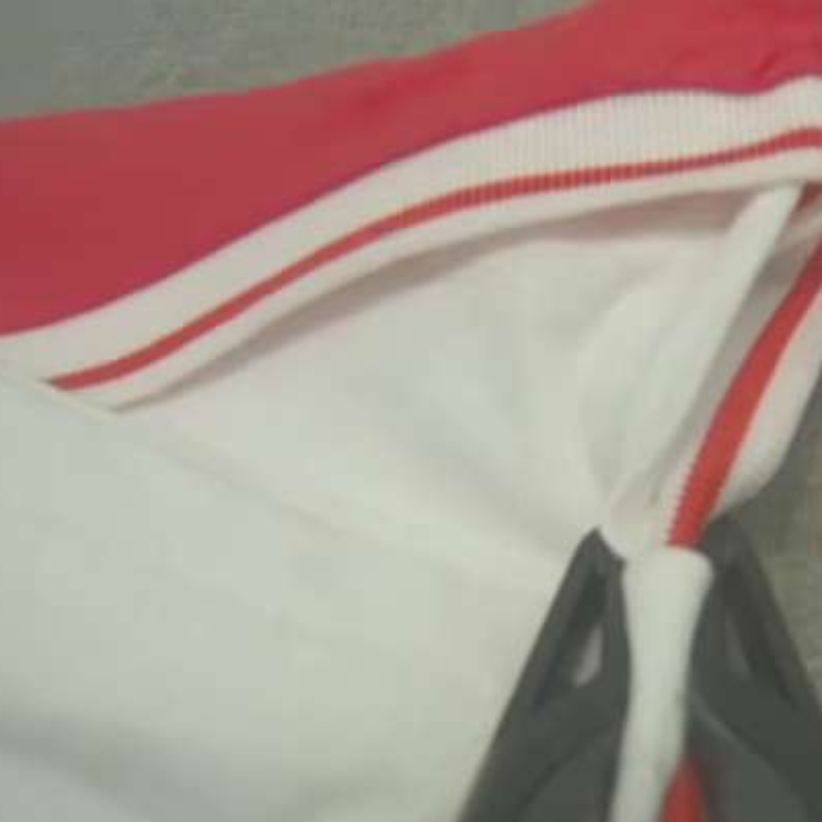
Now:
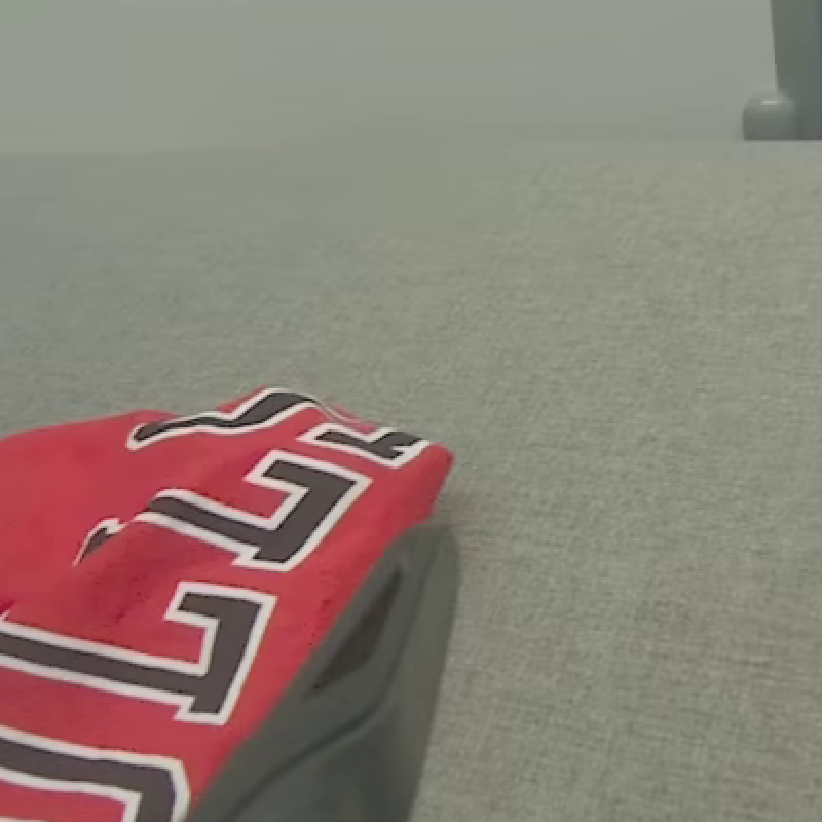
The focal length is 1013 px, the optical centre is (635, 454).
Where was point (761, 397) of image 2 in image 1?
[306, 1]
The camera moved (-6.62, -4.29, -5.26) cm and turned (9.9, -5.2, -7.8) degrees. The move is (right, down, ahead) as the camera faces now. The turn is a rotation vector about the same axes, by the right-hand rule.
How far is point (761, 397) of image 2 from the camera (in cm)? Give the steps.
Same point in image 1: (306, 1)
Lens distortion: small
With the camera's turn undone = (306, 1) rotated by (-9.9, 5.2, 7.8) degrees = (469, 174)
Disparity in x = 469 − 761 = -292 px
Pixels from centre = 469 − 635 = -166 px
Depth = (focal length × move right − pixels from centre × move ahead) ÷ disparity = (1013 × (-6.62) − (-166) × (-5.26)) ÷ (-292) = (-6706.06 − 873.16) ÷ (-292) = -7579.22 ÷ (-292) = 26.0 cm
